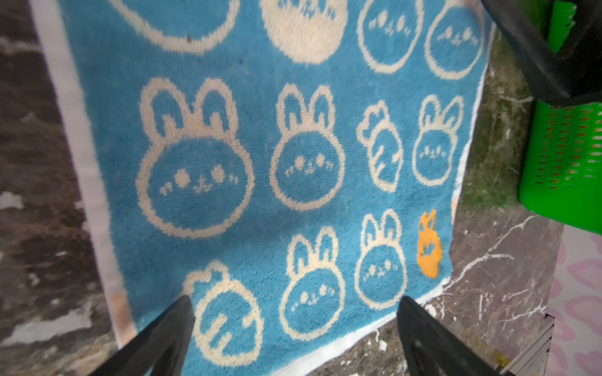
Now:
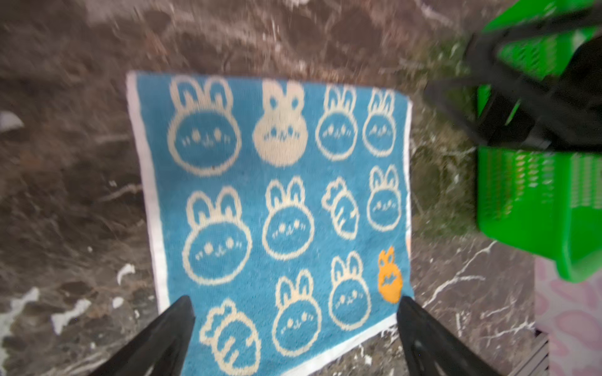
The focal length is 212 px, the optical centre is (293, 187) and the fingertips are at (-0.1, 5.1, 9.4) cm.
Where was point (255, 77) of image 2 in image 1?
out of view
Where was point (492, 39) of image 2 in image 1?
out of view
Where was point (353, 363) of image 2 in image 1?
[366, 349]
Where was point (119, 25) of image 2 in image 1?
out of view
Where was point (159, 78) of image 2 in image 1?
out of view
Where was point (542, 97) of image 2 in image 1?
out of view
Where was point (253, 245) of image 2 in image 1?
[255, 184]
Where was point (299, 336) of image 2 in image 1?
[315, 315]
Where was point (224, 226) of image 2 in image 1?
[210, 146]
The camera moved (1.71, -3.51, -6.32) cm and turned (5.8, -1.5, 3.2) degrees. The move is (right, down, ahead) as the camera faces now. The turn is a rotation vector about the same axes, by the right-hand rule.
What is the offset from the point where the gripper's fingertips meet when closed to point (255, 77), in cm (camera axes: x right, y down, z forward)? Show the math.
Same point in image 1: out of view, so can't triangulate
Depth ~ 17.8 cm
Right of the camera ~ -3.2 cm
Down from the camera ~ -8.7 cm
Offset = (right, down, depth) - fingertips = (-3.2, -8.7, 17.8) - (-0.1, 5.1, 9.4) = (-3.1, -13.8, 8.4) cm
Between the fingers? no
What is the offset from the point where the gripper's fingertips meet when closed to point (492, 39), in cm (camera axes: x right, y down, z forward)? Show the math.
Same point in image 1: out of view, so can't triangulate
Depth ~ 12.1 cm
Right of the camera ~ 11.4 cm
Down from the camera ~ -8.0 cm
Offset = (right, down, depth) - fingertips = (11.4, -8.0, 12.1) - (-0.1, 5.1, 9.4) = (11.5, -13.1, 2.7) cm
Between the fingers? no
